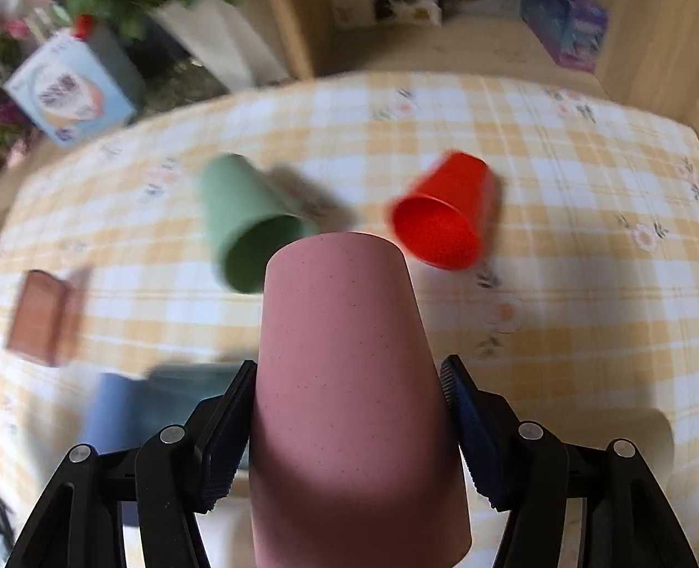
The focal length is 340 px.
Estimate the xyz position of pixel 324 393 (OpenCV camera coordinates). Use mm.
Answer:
(-6, 27, 82)

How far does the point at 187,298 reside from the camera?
262 millimetres

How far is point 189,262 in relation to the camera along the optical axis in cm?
27.7

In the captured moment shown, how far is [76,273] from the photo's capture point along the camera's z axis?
305 mm

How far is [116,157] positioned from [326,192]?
0.35 meters

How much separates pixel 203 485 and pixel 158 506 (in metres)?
0.01

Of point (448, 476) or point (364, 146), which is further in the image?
point (364, 146)

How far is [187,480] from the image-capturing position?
0.201 ft

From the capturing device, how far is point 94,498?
0.158 ft

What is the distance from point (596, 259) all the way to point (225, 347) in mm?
297

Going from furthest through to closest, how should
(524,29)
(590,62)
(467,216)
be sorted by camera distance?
(524,29) > (590,62) > (467,216)

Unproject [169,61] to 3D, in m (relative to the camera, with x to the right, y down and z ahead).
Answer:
(-0.363, -0.448, 0.508)

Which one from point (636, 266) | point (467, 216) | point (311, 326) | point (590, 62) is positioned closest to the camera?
point (311, 326)

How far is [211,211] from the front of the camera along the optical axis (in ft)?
0.72

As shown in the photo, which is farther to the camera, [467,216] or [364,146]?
[364,146]

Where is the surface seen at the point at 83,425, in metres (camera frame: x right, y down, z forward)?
(-0.254, 0.135, 0.231)

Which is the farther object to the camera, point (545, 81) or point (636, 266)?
point (545, 81)

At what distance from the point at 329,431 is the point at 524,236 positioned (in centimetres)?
22.4

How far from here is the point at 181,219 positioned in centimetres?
29.9

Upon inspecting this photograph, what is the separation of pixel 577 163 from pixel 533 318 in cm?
17.0

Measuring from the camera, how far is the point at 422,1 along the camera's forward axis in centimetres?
38.5

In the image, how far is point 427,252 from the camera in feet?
0.79

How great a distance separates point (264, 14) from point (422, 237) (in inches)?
12.50
